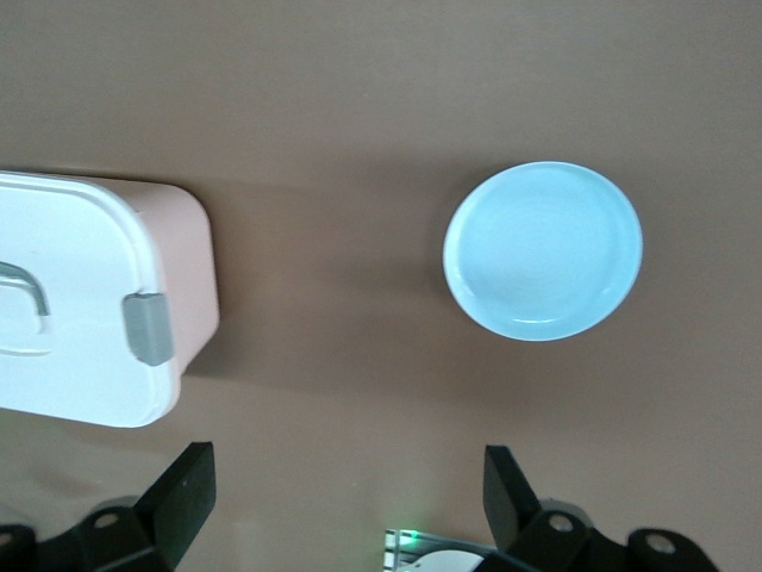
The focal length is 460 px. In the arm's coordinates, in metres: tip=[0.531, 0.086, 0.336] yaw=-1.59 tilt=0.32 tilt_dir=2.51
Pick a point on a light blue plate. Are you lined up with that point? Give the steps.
Light blue plate: at (543, 243)
Going straight down, the gripper lands at: (431, 226)
Offset right in the image ≈ 0.112 m
Offset up in the image ≈ -0.012 m
Image right, in the arm's axes = (cos(yaw), sin(yaw)) = (cos(-1.59), sin(-1.59)) = (-0.019, -1.000)
Image up, in the arm's axes = (-sin(yaw), cos(yaw)) = (1.000, -0.019)
Move = offset right * image right + offset up * image up = 0.112 * (-0.019, -1.000) + (-0.012) * (1.000, -0.019) = (-0.014, -0.112) m
Target = tip + move = (0.531, 0.086) + (-0.014, -0.112) = (0.517, -0.026) m
Distance to move = sqrt((-0.014)^2 + (-0.112)^2) = 0.113 m
Lined up (within 0.02 m)? 0.113 >= 0.02, so no
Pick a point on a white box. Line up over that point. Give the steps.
White box: at (110, 310)
Going straight down, the gripper lands at: (431, 226)
Offset right in the image ≈ -0.262 m
Offset up in the image ≈ -0.045 m
Image right, in the arm's axes = (cos(yaw), sin(yaw)) = (cos(-1.59), sin(-1.59)) = (-0.019, -1.000)
Image up, in the arm's axes = (-sin(yaw), cos(yaw)) = (1.000, -0.019)
Move = offset right * image right + offset up * image up = -0.262 * (-0.019, -1.000) + (-0.045) * (1.000, -0.019) = (-0.040, 0.263) m
Target = tip + move = (0.531, 0.086) + (-0.040, 0.263) = (0.491, 0.349) m
Distance to move = sqrt((-0.040)^2 + 0.263^2) = 0.266 m
Lined up before the move (within 0.02 m)? 0.266 >= 0.02, so no
